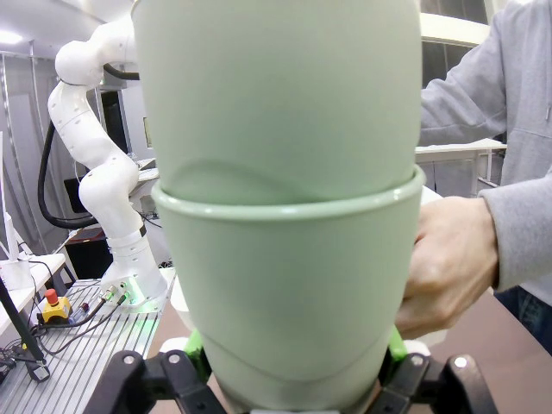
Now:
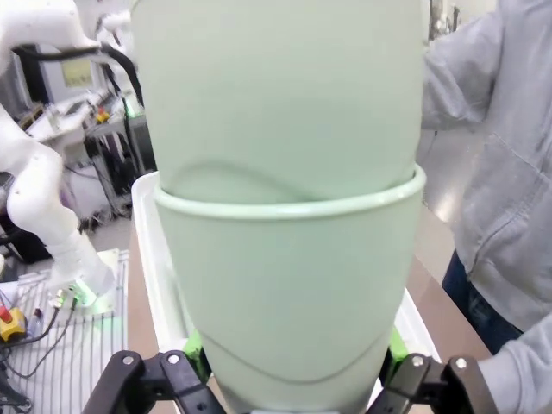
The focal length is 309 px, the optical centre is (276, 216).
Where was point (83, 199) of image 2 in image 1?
[152, 247]
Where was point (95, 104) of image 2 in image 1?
hidden
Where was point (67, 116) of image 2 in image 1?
[146, 168]
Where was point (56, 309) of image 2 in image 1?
[103, 300]
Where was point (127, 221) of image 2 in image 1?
hidden
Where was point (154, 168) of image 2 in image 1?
hidden
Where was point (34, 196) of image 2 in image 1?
[105, 182]
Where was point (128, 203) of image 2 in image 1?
hidden
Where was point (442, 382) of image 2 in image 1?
on the gripper
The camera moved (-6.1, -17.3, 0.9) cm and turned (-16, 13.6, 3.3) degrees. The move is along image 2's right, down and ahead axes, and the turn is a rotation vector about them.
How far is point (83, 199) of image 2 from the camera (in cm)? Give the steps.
Same point in image 1: (152, 247)
Lens distortion: too large to triangulate
Depth ≈ 211.3 cm
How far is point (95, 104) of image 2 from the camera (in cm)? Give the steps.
Same point in image 1: hidden, so can't triangulate
Depth ≈ 222.2 cm
